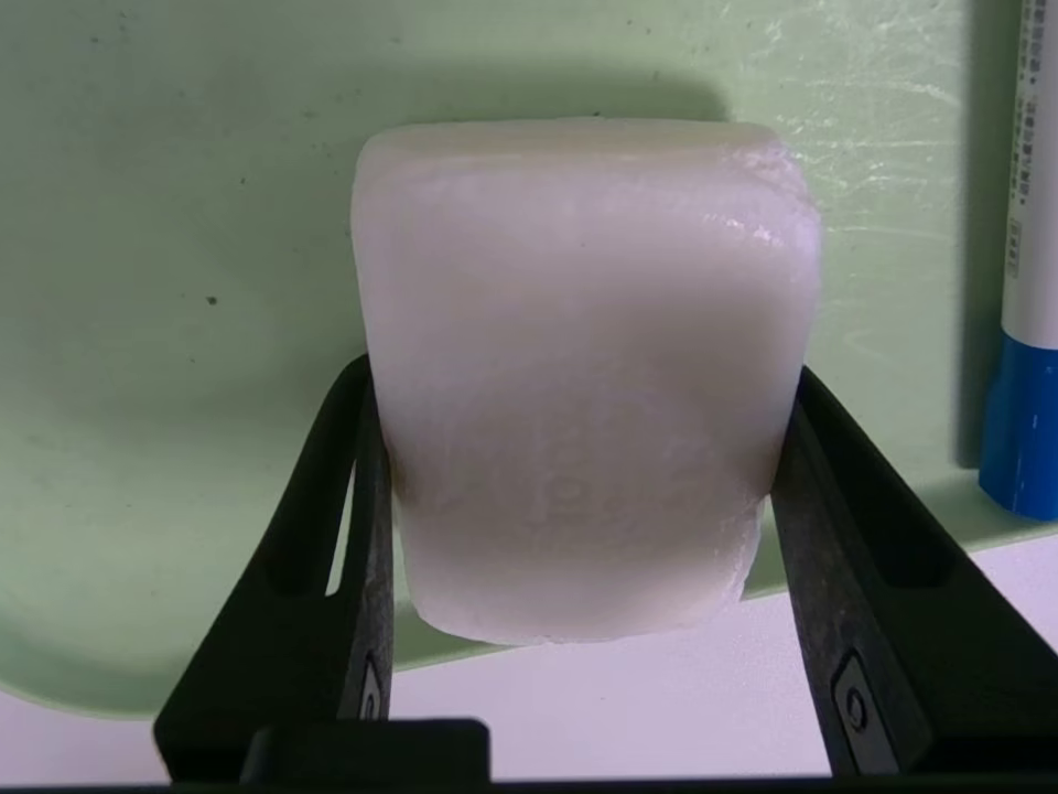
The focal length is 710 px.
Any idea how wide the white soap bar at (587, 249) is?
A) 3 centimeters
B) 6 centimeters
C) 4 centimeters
B
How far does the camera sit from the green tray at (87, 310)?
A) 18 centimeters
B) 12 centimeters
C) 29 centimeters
B
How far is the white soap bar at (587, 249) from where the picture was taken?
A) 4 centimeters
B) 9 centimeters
B
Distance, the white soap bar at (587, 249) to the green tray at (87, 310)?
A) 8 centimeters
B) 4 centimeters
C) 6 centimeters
A
